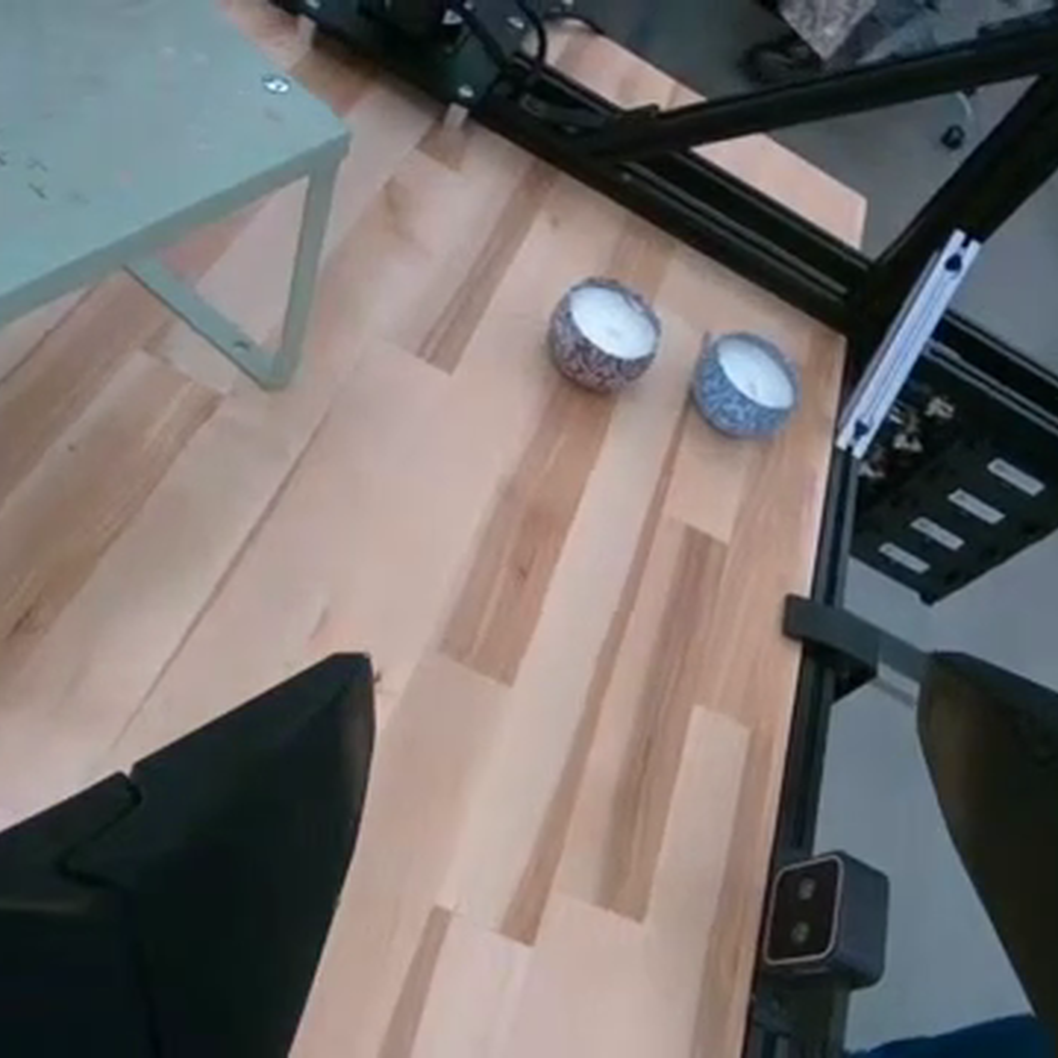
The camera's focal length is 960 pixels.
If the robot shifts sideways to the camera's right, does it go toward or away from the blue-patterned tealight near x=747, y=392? toward
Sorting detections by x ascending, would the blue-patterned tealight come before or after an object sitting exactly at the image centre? after
